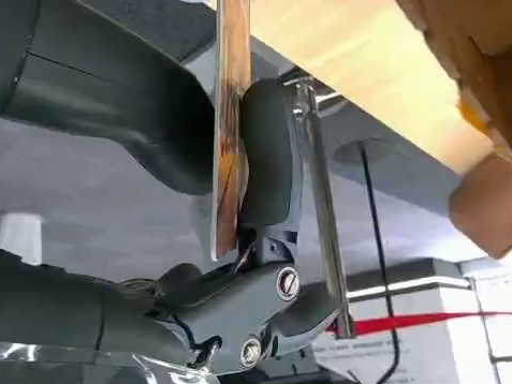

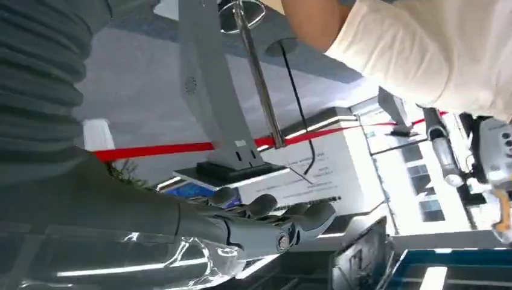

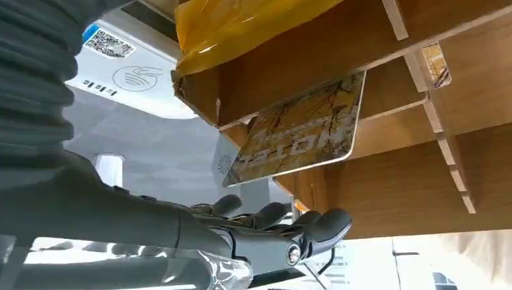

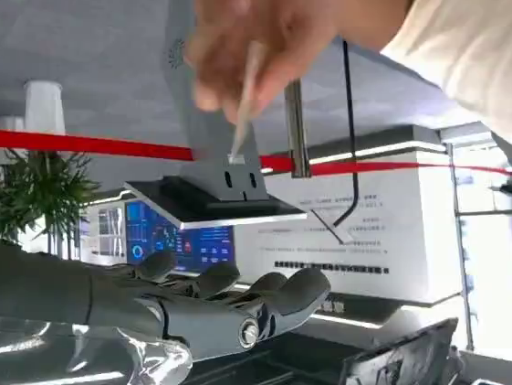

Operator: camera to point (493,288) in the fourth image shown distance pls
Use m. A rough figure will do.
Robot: 5.1 metres
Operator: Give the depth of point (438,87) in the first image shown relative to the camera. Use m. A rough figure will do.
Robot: 0.4 metres
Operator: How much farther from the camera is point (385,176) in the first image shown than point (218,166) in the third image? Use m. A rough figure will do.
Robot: 1.4 metres
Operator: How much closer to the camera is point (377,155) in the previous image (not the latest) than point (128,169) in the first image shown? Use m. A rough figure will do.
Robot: 2.1 metres
